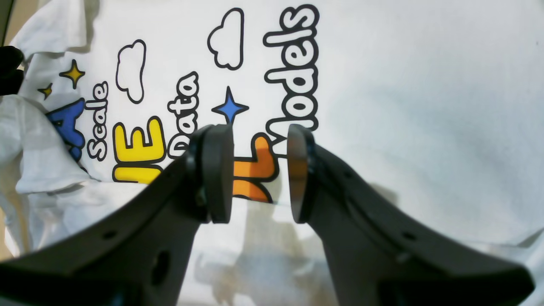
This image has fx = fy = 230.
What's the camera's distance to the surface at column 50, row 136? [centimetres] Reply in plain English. The surface at column 50, row 136 sits 22.2cm from the camera.
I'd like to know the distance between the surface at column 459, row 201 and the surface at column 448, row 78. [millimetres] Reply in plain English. The estimated distance from the surface at column 448, row 78 to the surface at column 459, row 201 is 62mm.
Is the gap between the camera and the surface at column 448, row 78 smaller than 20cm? yes
